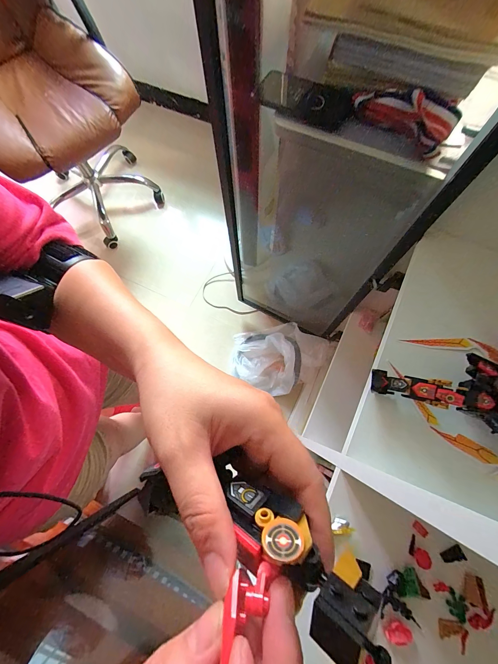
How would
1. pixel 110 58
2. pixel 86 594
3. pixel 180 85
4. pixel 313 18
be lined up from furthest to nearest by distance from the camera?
pixel 180 85
pixel 110 58
pixel 86 594
pixel 313 18

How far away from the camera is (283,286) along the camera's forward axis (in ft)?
3.664

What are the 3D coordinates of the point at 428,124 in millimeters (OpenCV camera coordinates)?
(225, -260, 339)

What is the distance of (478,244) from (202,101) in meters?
1.279

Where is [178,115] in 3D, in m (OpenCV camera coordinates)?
(-0.335, -1.036, 1.294)

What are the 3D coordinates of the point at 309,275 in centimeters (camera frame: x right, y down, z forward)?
(24.3, -22.8, 109.4)

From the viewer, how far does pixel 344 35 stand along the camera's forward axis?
1.172ft

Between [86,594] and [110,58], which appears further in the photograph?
[110,58]

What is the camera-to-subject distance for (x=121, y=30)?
1.191m

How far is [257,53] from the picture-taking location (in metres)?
0.490

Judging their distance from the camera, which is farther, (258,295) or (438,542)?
(258,295)

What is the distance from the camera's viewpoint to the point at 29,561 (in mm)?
487

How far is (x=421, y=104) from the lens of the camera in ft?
1.138

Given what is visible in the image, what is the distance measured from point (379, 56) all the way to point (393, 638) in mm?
659

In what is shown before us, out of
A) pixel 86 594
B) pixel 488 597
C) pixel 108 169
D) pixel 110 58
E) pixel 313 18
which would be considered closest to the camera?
pixel 488 597

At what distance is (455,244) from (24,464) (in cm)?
64.4

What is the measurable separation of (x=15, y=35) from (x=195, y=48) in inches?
21.67

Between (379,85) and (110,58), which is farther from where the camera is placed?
(110,58)

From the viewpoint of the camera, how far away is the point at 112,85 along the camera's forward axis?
0.804 m

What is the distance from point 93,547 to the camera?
0.587 meters

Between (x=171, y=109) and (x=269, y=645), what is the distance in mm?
1760

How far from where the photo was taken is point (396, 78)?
0.355 metres
